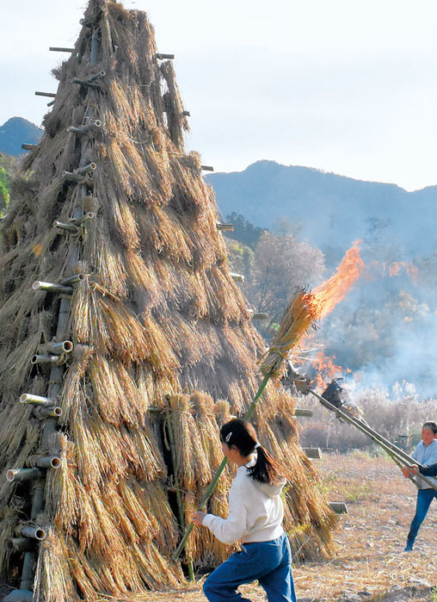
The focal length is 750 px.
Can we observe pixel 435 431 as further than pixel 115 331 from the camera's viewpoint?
Yes

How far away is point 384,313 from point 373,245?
17116 millimetres

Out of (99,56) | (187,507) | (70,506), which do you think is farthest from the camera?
(99,56)

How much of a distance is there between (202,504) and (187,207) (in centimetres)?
370

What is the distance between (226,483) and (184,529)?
0.58 meters

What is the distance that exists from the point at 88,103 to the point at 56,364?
3.15m

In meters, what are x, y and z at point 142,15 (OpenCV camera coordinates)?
(-0.93, -3.49, 8.99)

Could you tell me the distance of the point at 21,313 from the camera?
7.33m

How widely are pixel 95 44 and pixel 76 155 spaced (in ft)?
5.31

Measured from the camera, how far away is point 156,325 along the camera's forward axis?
7.60m

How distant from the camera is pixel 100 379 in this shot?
22.1ft

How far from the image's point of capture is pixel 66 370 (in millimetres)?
6707

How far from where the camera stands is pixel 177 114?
30.1ft

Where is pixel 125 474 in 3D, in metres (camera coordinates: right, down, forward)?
(-0.85, 1.56, 6.84)

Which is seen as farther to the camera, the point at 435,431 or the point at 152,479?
the point at 435,431

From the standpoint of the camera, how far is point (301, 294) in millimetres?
6352

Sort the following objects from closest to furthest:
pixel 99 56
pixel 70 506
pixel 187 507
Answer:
pixel 70 506 < pixel 187 507 < pixel 99 56

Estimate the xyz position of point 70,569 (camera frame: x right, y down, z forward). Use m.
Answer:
(-1.20, 2.17, 6.13)

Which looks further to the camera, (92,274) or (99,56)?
(99,56)

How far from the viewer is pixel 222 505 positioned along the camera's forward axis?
723 cm

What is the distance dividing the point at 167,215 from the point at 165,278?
0.80m

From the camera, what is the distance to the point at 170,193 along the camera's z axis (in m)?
8.26

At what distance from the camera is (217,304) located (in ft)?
28.3
